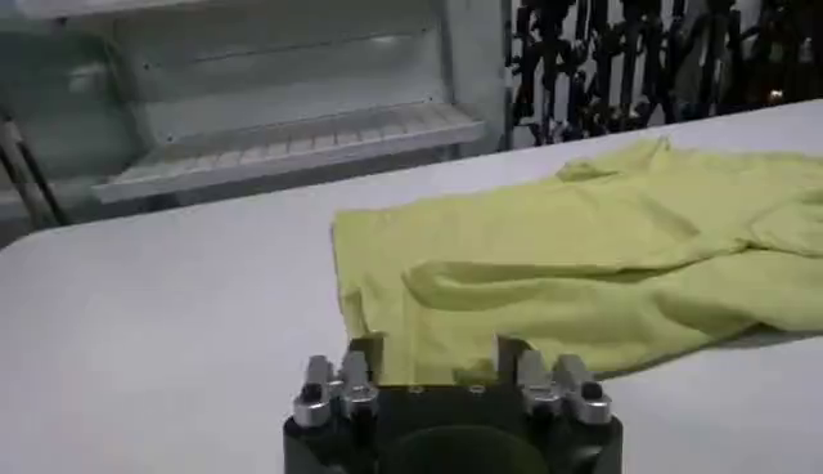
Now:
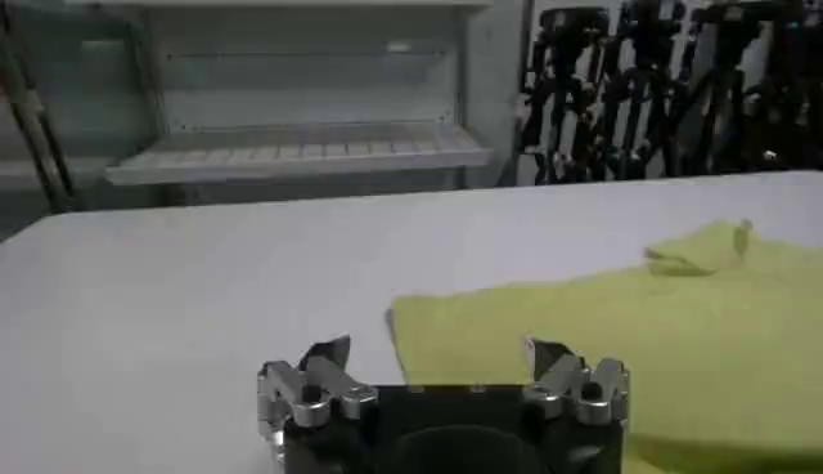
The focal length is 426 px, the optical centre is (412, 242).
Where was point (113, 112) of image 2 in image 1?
[95, 130]
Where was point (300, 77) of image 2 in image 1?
[281, 74]
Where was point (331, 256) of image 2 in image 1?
[321, 243]
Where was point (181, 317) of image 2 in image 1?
[165, 322]
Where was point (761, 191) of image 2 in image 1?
[774, 126]
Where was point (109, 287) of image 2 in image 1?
[90, 301]
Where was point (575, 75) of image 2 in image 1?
[562, 36]
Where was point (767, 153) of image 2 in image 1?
[772, 94]
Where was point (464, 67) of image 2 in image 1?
[448, 43]
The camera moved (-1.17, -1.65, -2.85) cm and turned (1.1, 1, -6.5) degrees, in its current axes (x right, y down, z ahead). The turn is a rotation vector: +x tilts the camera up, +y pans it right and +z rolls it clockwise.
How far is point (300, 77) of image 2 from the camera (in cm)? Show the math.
In image 1: (281, 74)
Lens distortion: small
Without the rotation = (281, 74) rotated by (-1.1, -1, 6.5) degrees = (293, 68)
Parallax in y = 68 - 77 = -9 px, too small to triangulate
Estimated depth ~ 126.7 cm
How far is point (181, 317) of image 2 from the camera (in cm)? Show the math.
In image 1: (165, 322)
Lens distortion: small
Without the rotation = (165, 322) rotated by (-1.1, -1, 6.5) degrees = (146, 302)
Parallax in x = 146 - 181 = -35 px
Pixels from centre = 146 - 412 = -266 px
Depth = (focal length * move right - pixels from centre * move ahead) / parallax = (426 * (-1.17) - (-266) * (-2.85)) / (-35) = (-498.42 - 758.1) / (-35) = -1256.52 / (-35) = 35.9 cm
